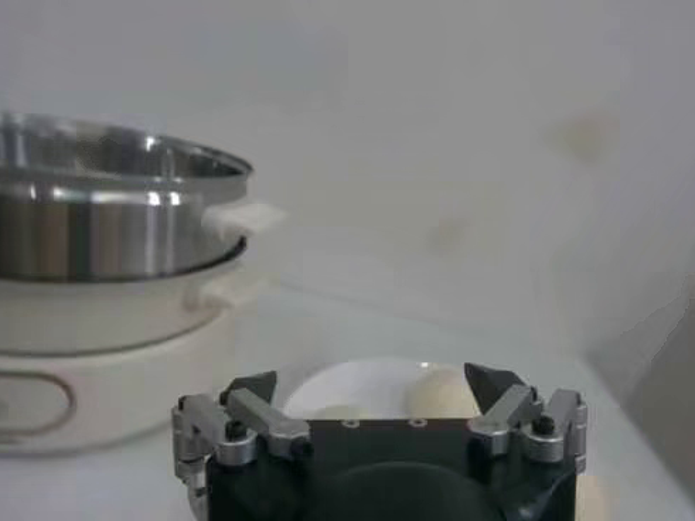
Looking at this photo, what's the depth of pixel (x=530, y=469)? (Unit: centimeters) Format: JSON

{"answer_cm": 14.1}

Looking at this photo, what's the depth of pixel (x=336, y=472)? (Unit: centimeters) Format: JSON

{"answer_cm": 13.8}

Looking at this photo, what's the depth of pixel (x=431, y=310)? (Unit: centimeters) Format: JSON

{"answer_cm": 71.5}

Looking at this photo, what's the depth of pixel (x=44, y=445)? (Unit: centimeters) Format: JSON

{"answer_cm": 32.6}

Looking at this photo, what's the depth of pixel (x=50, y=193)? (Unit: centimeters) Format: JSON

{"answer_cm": 27.3}

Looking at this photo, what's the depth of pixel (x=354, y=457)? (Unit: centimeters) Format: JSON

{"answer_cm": 14.6}

